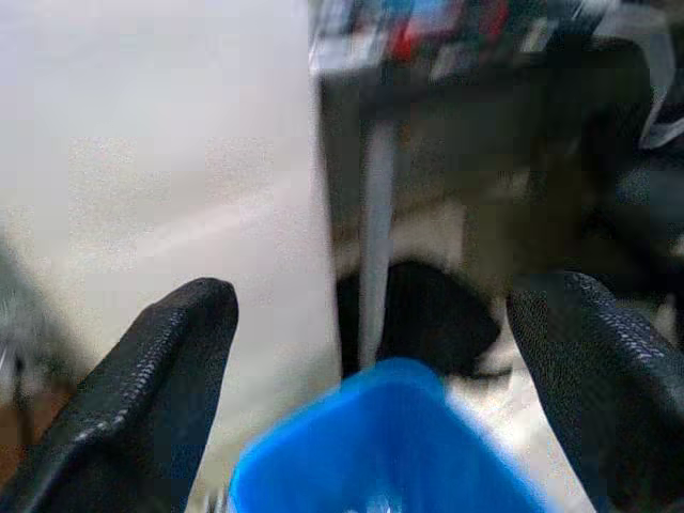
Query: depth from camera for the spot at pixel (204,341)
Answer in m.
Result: around 0.082 m
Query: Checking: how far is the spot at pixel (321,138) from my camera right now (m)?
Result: around 0.445 m
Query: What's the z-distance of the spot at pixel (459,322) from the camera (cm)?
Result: around 92.9 cm
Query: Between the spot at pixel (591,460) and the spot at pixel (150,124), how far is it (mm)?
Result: around 365 mm
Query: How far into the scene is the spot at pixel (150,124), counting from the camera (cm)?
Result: around 34.6 cm
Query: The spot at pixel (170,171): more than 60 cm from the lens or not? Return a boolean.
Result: false
